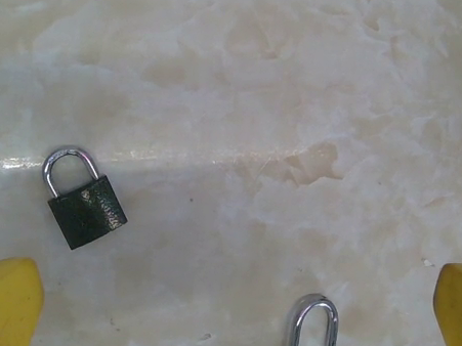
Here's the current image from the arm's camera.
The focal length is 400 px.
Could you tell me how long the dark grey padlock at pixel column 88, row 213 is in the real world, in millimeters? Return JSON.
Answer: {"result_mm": 51}
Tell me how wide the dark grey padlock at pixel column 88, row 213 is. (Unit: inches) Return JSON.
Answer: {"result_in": 1.2}
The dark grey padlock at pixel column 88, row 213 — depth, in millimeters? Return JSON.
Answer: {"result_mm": 208}
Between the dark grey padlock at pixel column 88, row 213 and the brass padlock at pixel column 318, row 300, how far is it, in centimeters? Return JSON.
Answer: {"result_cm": 16.2}
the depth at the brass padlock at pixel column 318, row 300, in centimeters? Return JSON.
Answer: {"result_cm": 27.1}
